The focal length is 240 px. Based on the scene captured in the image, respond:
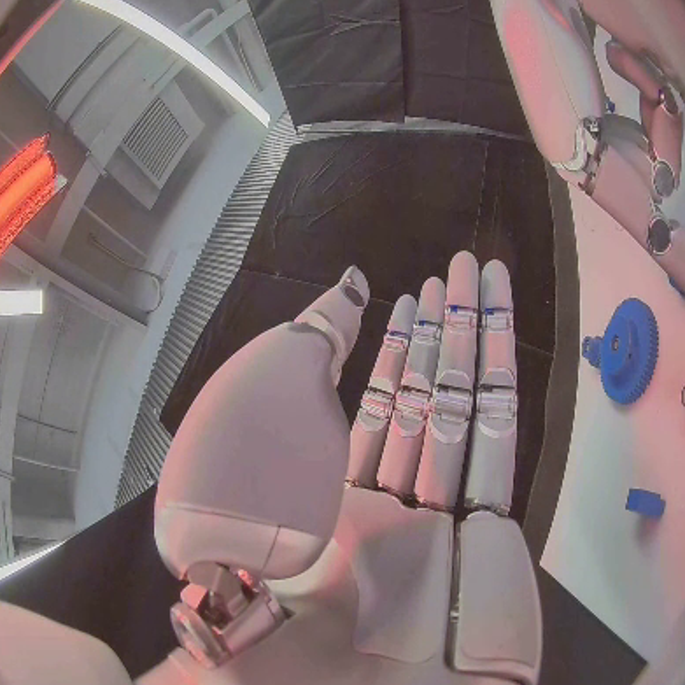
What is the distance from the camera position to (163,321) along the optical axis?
1.329m

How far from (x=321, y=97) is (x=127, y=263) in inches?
67.45

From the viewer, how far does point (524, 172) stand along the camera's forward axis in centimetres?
72.0

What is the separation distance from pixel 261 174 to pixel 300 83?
0.549 metres

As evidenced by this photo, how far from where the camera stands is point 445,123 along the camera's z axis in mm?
984

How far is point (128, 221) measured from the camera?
1330mm

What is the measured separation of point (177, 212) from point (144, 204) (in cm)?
33.6

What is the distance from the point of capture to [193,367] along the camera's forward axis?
103.4cm

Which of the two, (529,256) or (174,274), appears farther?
(174,274)

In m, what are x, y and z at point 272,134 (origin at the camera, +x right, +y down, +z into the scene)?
(-0.544, -1.352, 1.596)

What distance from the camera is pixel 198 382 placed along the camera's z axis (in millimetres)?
982

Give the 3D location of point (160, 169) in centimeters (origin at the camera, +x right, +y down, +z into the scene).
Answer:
(-148.8, -117.3, 142.2)

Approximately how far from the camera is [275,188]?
126.3cm

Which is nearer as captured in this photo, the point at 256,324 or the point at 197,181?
the point at 256,324

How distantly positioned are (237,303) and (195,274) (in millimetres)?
592

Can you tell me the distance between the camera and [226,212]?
1444 millimetres

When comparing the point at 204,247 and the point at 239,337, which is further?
the point at 204,247

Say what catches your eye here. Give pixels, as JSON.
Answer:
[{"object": "gear", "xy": [626, 349]}]
